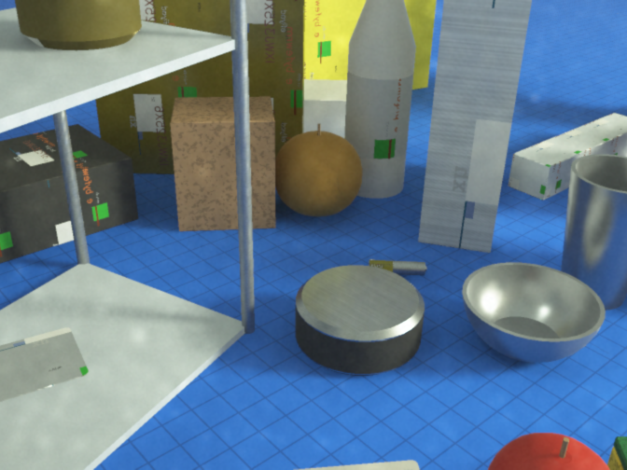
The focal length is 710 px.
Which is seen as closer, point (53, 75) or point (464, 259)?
point (53, 75)

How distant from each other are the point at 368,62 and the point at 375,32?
26mm

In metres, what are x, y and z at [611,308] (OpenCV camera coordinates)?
(0.220, 0.054, 0.515)

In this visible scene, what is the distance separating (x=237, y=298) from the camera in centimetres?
52.0

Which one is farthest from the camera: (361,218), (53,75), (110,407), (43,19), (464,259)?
(361,218)

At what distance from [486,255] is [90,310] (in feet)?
1.02

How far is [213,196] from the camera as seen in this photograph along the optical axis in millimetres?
592

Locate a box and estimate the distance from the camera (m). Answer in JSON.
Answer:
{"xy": [17, 198], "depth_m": 0.544}

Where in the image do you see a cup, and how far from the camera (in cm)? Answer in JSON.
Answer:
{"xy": [611, 221], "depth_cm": 47.3}

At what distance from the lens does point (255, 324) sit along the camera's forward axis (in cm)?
49.2

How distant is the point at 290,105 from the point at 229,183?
0.12 meters

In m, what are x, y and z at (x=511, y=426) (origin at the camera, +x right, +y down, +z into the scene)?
(0.116, 0.112, 0.410)

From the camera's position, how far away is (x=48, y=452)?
381 mm

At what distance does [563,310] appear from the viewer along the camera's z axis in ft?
1.60

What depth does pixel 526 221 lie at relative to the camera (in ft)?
2.08

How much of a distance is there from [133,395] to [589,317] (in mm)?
296

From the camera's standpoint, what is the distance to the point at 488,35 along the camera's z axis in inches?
19.81

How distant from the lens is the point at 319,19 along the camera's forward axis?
84.6 cm

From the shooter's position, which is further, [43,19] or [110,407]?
[110,407]
